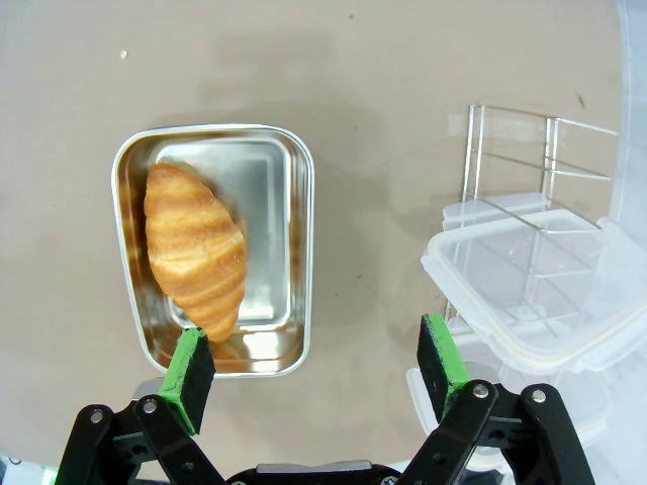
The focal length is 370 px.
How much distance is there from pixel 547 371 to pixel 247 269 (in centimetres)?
20.7

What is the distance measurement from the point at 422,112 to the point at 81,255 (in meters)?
0.309

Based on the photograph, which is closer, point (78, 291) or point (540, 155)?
point (78, 291)

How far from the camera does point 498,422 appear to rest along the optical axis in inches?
3.34

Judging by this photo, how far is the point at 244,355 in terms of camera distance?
315 mm

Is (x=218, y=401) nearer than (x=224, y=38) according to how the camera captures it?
No

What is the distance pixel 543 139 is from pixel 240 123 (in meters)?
0.276

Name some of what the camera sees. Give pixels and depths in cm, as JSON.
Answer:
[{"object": "lids", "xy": [536, 274], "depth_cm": 34.3}]

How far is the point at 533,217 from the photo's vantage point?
322 millimetres

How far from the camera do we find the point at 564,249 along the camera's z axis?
343mm

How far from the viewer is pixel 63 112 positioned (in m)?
0.226

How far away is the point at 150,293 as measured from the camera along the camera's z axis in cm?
26.7

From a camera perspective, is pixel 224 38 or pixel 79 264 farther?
pixel 79 264

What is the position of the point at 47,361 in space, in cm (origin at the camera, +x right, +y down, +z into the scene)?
(-29.1, 11.6, 28.9)

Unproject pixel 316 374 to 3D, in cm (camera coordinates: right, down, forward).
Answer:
(-1.0, 11.8, 33.4)

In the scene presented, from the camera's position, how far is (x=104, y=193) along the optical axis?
0.835 feet

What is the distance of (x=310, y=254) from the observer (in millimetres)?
288

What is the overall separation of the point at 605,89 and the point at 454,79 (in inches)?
8.02
